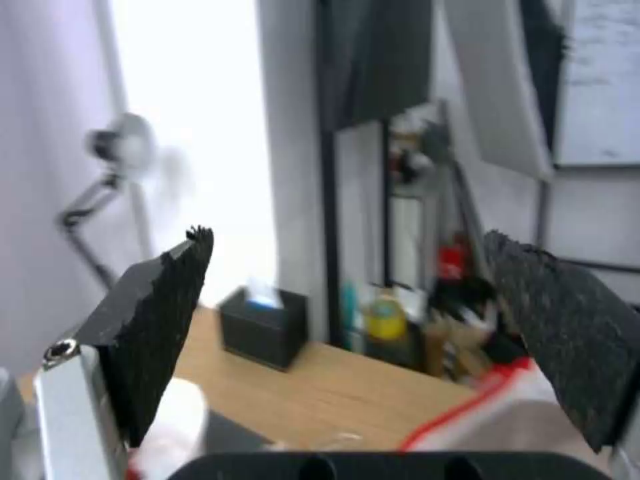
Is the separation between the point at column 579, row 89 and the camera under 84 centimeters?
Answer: no
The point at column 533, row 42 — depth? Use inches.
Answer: 50.4 inches
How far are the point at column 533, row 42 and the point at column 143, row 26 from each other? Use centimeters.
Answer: 140.3 centimeters
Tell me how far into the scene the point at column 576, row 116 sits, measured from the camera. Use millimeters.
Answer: 2103 millimeters
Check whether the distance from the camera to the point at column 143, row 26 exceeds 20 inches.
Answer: yes
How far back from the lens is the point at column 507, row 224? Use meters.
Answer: 2.650 meters
